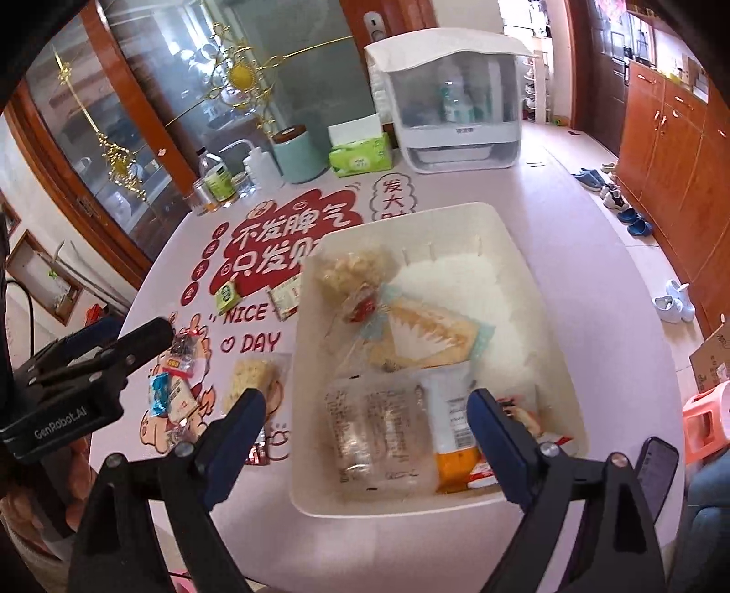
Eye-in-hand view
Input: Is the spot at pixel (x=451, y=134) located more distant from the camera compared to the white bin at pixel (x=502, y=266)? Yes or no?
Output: Yes.
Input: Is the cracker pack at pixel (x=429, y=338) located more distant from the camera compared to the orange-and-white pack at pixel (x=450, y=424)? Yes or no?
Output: Yes.
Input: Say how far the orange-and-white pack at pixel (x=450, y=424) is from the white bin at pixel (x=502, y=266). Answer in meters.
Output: My estimate is 0.20 m.
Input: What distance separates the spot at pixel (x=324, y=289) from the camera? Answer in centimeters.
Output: I'd estimate 35 cm.
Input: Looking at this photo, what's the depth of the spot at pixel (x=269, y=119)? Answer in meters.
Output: 0.58 m or so.
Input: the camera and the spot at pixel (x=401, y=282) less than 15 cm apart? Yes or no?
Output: No.
